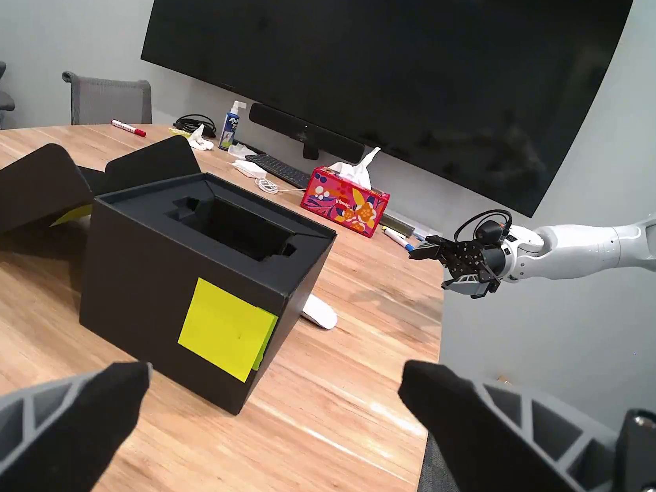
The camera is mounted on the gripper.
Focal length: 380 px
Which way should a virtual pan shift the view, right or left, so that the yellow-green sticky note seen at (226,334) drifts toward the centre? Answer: Left
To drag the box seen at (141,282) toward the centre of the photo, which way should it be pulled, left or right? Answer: Right
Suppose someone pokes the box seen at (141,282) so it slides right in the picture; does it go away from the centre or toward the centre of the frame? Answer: Toward the centre
